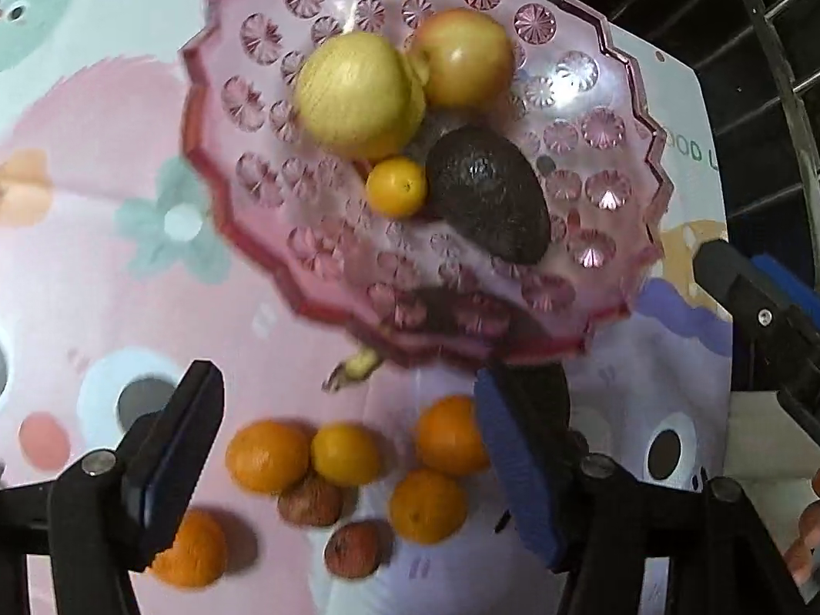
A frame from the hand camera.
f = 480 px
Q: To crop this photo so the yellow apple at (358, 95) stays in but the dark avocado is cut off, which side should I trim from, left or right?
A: Right.
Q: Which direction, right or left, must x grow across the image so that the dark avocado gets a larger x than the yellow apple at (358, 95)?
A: Right.
